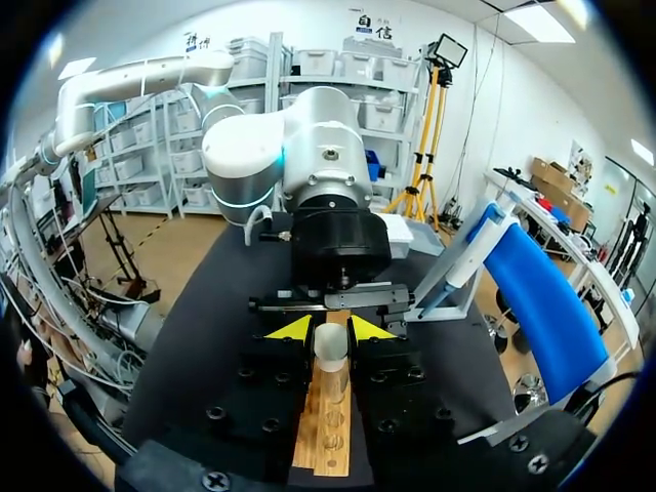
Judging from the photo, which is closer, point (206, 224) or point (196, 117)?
point (196, 117)

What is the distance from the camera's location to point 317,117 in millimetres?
218

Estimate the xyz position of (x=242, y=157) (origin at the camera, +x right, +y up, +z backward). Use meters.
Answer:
(-0.101, 0.092, -0.216)

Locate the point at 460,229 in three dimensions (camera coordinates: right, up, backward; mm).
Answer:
(194, 16, -287)

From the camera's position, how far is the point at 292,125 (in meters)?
0.229

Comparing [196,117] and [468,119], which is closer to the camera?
[196,117]

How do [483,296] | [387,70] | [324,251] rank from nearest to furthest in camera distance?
[324,251] → [387,70] → [483,296]

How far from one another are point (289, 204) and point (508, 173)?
241.3cm

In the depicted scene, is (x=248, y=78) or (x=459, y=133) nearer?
(x=248, y=78)

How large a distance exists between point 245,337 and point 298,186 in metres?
0.296

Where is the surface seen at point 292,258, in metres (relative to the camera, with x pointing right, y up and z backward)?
(-0.026, -0.012, -0.138)

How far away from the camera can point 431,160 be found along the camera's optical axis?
170.8 cm

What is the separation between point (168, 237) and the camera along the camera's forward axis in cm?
176.3

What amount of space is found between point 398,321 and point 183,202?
8.911 ft

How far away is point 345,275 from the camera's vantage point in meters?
0.137

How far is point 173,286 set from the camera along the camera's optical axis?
50.72 inches

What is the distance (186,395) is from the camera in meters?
0.219

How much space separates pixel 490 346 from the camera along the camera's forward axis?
0.323 meters

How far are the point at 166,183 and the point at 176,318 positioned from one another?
2482 millimetres

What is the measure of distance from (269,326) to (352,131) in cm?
34.6

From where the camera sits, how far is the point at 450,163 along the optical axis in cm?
213.4

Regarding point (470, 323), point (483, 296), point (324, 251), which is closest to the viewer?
point (324, 251)

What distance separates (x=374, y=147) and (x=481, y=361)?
7.101 feet
